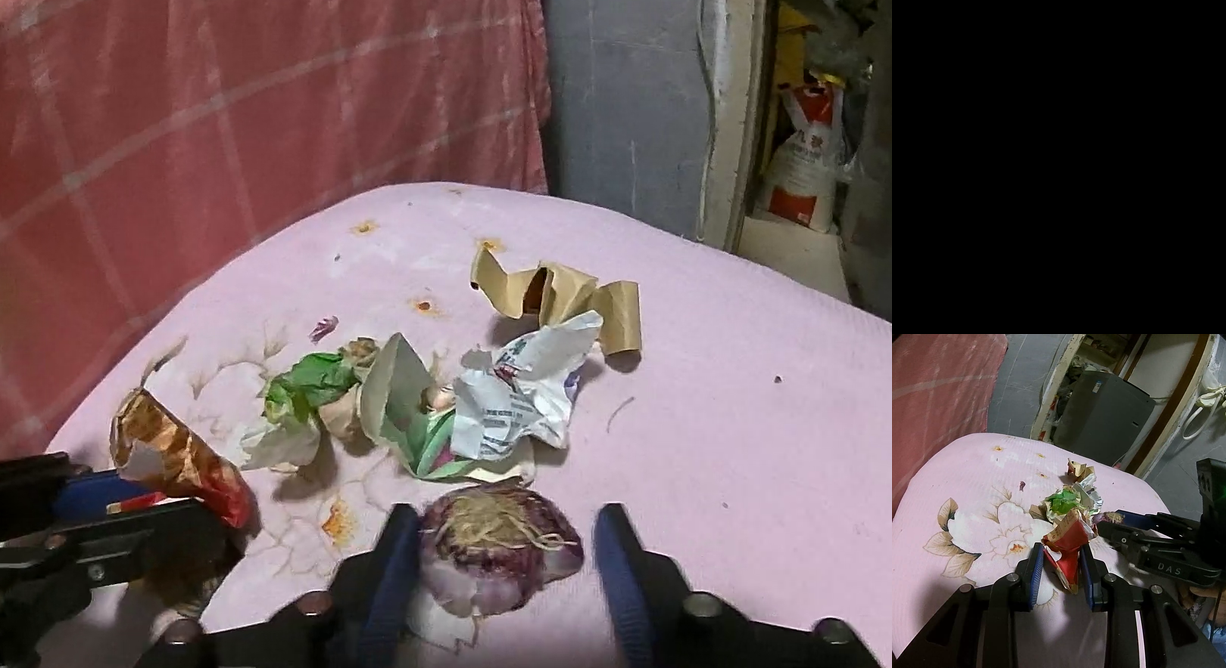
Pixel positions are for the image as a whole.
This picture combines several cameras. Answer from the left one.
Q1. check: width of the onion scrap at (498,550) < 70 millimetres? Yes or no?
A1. yes

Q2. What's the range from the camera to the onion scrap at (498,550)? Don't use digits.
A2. one hundred four millimetres

